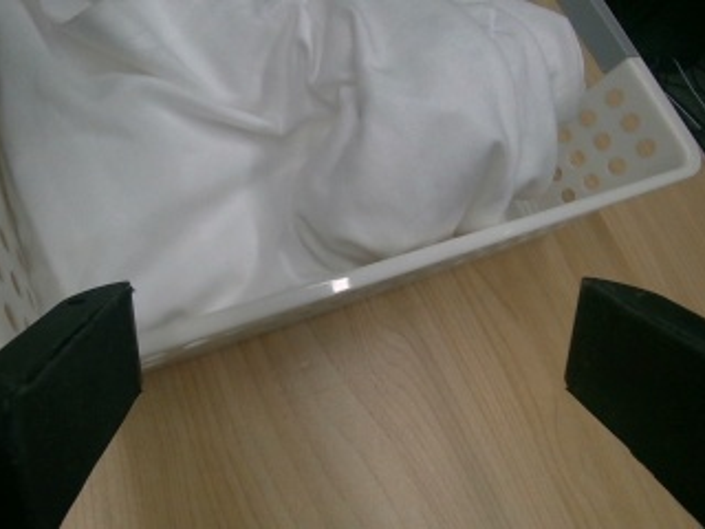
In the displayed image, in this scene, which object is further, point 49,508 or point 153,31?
point 153,31

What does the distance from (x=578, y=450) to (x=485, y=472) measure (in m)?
0.058

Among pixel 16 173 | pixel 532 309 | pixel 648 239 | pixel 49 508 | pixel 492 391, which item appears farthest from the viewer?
pixel 648 239

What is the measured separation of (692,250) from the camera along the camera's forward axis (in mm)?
352

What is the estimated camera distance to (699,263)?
1.147 feet

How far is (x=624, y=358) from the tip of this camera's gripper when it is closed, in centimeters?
5.6

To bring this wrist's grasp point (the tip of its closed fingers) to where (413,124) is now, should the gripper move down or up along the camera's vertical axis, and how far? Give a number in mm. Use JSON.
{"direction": "up", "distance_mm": 51}

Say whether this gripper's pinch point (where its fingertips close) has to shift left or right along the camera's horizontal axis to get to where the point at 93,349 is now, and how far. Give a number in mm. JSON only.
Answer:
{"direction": "left", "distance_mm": 35}

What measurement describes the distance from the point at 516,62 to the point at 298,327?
0.457ft

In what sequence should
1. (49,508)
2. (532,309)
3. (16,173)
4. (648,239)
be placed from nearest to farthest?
(49,508) < (16,173) < (532,309) < (648,239)

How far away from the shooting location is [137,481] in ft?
0.572

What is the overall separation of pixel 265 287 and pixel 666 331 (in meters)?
0.128

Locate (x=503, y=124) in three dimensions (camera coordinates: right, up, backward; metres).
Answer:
(0.050, 0.047, -0.165)

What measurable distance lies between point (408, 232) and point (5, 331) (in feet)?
0.395

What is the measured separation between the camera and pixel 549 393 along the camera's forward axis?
0.263 meters

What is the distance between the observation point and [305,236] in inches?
6.88

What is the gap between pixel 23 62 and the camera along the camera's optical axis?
147mm

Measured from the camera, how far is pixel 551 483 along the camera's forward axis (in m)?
0.243

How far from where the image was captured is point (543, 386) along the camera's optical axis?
0.862ft

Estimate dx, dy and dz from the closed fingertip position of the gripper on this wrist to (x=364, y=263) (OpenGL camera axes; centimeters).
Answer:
(0.6, 0.7, -6.0)

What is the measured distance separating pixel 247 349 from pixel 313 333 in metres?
0.032

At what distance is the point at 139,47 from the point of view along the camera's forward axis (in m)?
0.164

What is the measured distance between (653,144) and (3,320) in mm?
279

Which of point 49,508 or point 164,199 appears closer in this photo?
point 49,508

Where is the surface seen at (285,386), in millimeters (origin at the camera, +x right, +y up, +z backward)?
(-30, -54, -209)

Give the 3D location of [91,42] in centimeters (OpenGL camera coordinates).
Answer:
(-9.1, 7.8, -15.9)

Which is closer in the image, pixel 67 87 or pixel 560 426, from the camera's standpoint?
pixel 67 87
